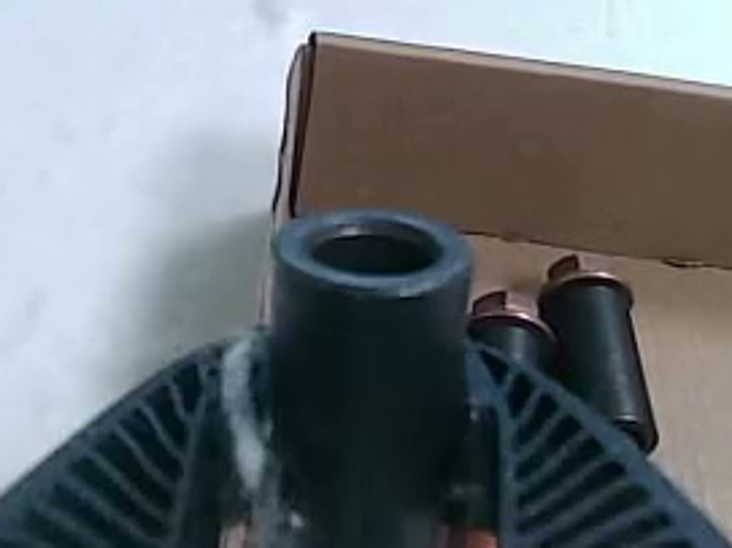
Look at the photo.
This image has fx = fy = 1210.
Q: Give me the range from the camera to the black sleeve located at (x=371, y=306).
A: Maybe 113 mm.
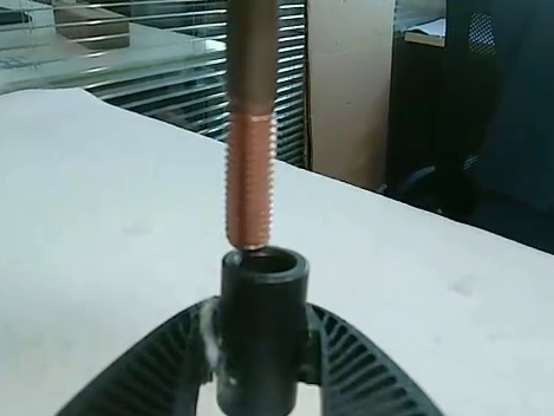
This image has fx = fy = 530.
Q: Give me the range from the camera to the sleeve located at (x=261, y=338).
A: Maybe 116 mm.
